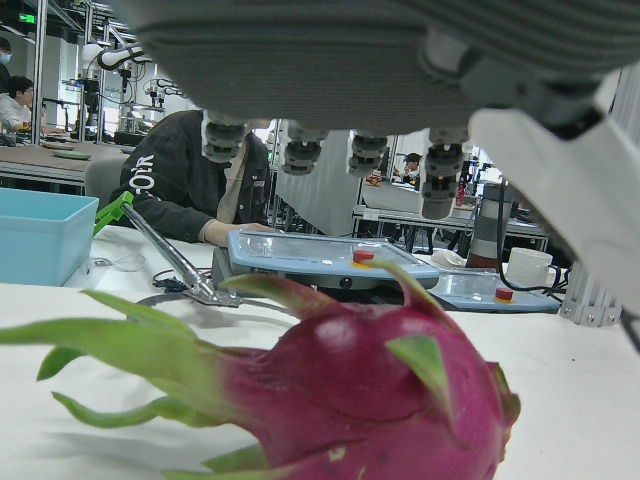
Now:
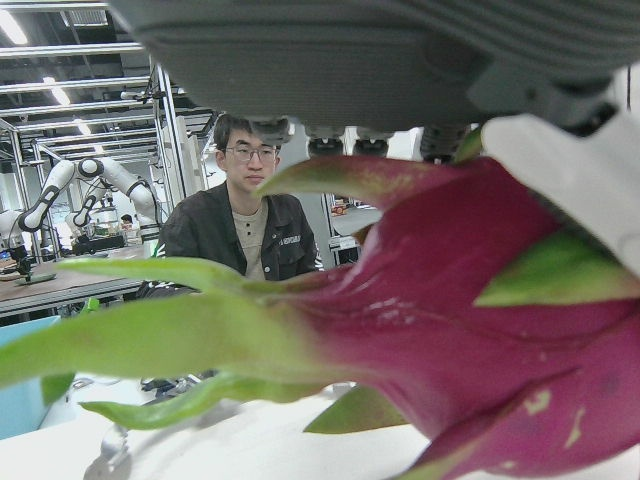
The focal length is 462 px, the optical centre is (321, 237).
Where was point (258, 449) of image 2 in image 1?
hidden
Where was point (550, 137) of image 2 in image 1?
moved
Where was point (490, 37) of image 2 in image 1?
on the gripper
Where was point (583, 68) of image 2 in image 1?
on the gripper
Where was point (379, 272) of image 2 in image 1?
moved
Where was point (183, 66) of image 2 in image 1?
on the gripper
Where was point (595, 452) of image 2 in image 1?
out of view
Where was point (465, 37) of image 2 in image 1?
on the gripper
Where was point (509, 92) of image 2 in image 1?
on the gripper
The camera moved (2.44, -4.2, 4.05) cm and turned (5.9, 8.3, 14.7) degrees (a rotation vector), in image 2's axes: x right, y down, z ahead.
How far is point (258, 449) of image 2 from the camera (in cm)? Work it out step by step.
Match in image 1: hidden, so can't triangulate
Depth ≈ 32.7 cm
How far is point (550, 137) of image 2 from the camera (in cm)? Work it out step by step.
Match in image 1: it moved, so can't triangulate
Depth ≈ 7.6 cm
